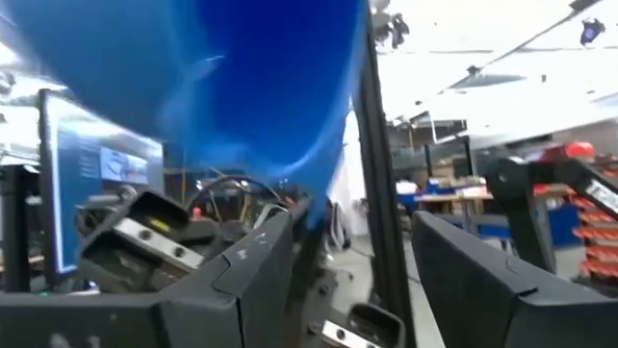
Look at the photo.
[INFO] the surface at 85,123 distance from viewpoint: 0.88 metres.
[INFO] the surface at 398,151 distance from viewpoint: 4.75 metres.
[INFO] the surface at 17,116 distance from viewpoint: 3.87 metres.
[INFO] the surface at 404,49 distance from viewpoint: 3.38 metres.
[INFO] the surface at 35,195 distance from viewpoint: 0.85 metres.
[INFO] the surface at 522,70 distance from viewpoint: 3.75 metres.
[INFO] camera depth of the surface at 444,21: 3.14 metres.
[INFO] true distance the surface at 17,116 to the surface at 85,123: 4.07 metres.
